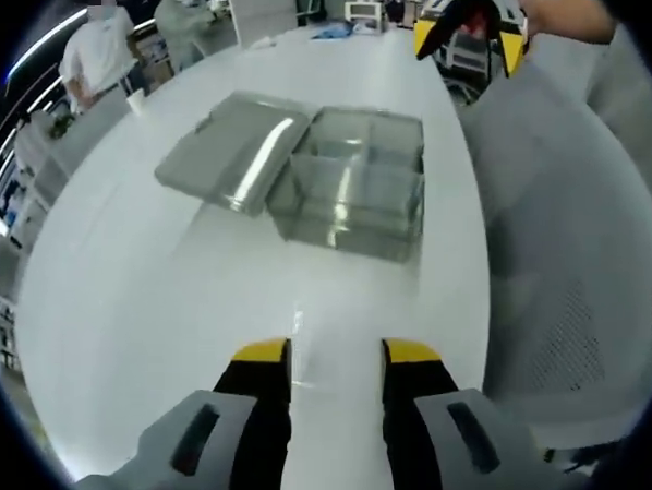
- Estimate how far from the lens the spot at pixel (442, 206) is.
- 8.4 in
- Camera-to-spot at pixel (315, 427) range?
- 5.0 in
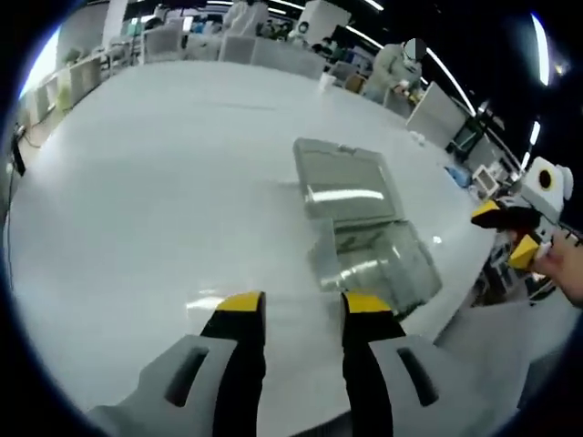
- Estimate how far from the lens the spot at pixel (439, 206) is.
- 18.3 in
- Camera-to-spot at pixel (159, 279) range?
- 5.6 in
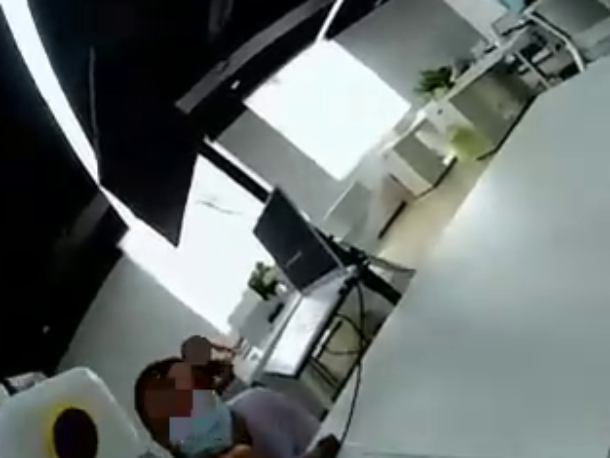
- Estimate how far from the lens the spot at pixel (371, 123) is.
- 196.1 in
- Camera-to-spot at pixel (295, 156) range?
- 188.7 in
